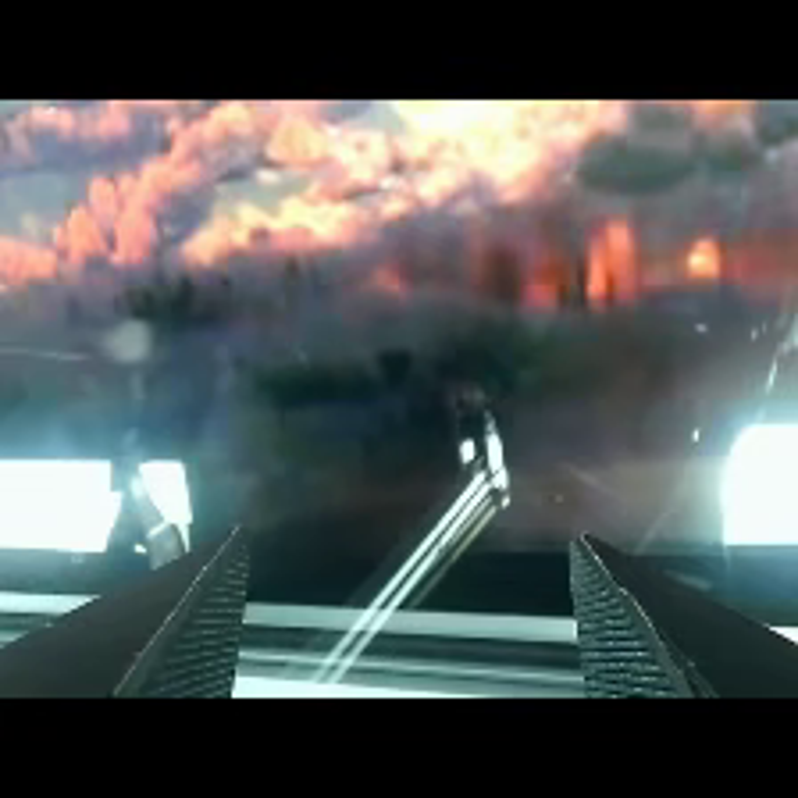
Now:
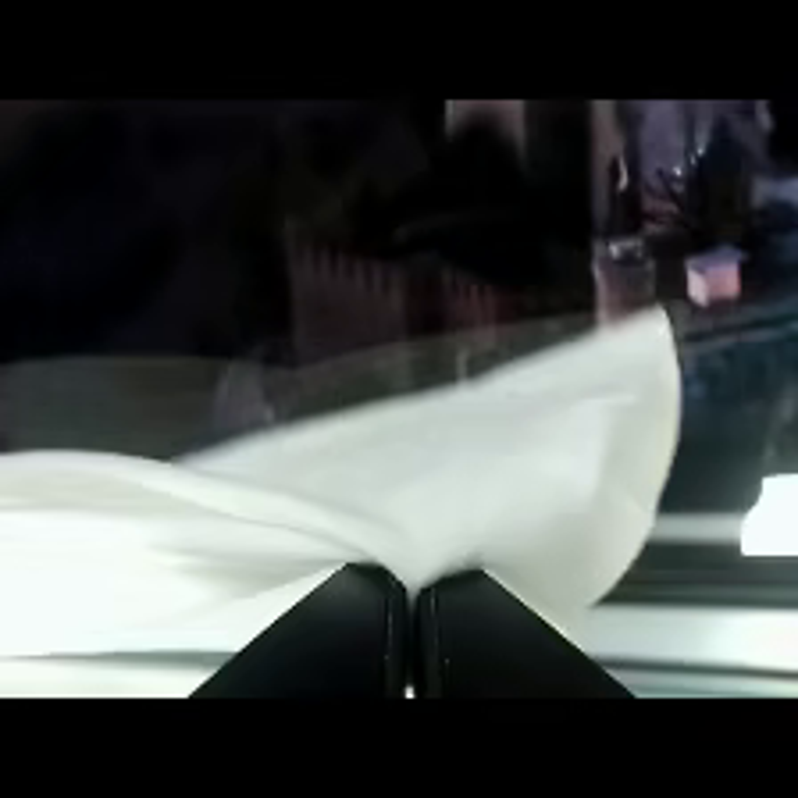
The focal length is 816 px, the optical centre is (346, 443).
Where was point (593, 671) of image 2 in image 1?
on the gripper
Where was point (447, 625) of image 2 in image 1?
on the gripper
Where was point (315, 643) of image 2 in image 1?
on the gripper
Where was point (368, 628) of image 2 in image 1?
on the gripper
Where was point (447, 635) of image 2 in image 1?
on the gripper
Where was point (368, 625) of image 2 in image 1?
on the gripper
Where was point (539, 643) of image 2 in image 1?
on the gripper
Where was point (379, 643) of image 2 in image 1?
on the gripper
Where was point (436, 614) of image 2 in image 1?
on the gripper
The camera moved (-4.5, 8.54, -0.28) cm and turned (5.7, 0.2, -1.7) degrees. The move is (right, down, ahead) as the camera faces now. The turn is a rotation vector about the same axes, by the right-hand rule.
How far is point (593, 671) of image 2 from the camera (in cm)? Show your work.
In image 1: it moves with the camera, so can't triangulate
Estimated depth ≈ 11.0 cm
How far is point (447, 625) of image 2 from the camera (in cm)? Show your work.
In image 1: it moves with the camera, so can't triangulate
Estimated depth ≈ 12.9 cm
